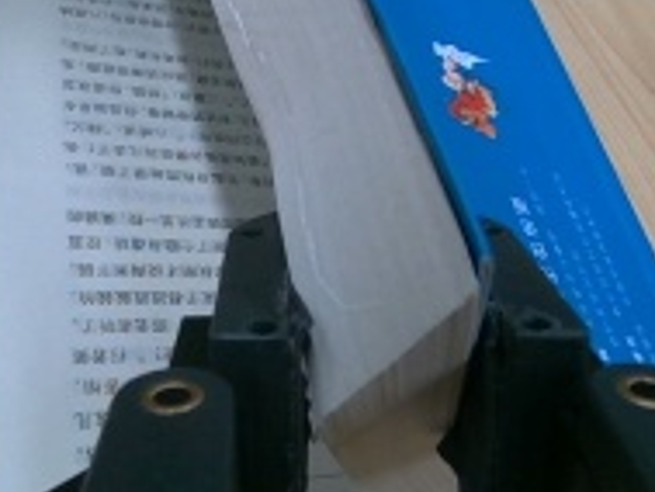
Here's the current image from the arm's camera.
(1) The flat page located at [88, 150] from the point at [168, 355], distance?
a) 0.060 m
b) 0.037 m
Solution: a
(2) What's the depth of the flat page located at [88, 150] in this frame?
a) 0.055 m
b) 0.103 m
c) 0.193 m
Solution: c
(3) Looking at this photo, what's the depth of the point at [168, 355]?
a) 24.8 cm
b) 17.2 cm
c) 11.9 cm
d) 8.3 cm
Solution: b
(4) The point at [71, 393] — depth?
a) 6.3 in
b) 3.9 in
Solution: a
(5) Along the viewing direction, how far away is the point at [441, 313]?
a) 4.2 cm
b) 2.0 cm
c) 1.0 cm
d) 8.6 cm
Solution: d
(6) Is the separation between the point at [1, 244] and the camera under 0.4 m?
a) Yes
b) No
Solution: a
